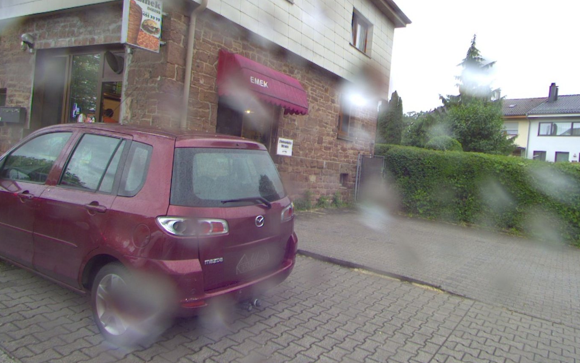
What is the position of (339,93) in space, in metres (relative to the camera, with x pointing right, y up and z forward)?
(1.52, 2.61, 12.76)

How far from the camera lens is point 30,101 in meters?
10.3

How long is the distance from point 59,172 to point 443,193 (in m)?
10.7

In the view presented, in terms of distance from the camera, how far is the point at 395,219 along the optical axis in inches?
454

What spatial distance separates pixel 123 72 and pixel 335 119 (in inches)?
244

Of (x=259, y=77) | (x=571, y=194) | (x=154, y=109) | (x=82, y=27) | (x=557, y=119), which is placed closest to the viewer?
(x=154, y=109)

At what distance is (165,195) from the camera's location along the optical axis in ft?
9.62

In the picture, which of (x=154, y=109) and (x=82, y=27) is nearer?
(x=154, y=109)

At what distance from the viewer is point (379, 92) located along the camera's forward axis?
47.8 feet

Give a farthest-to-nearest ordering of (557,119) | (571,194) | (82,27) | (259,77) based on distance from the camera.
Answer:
(557,119) > (571,194) > (82,27) > (259,77)

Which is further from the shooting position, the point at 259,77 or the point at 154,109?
the point at 259,77

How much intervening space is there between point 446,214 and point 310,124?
479 centimetres

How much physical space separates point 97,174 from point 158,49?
14.7ft

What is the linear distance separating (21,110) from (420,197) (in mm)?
10493

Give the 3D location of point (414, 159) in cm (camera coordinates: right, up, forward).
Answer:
(389, 65, 1269)

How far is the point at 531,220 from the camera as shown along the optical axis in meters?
10.8

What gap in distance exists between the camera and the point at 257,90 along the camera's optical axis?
849 cm

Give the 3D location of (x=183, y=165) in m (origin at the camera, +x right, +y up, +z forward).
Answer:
(-0.75, 0.11, 3.10)

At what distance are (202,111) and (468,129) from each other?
1360 centimetres

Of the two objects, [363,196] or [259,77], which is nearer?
[259,77]

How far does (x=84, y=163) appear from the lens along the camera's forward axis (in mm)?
3664

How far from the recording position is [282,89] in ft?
30.3

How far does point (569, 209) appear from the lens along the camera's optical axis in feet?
33.9
